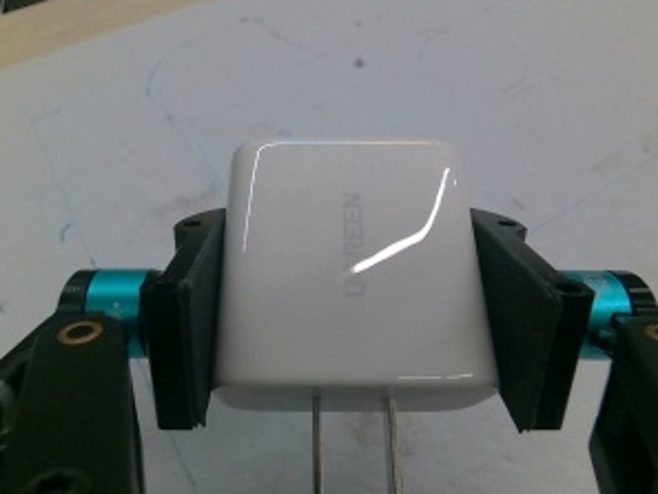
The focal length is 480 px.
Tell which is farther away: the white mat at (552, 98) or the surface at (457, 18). The surface at (457, 18)
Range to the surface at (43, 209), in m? Approximately 0.179 m
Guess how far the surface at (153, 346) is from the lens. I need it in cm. Approximately 7.4 cm
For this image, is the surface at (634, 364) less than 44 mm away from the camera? No
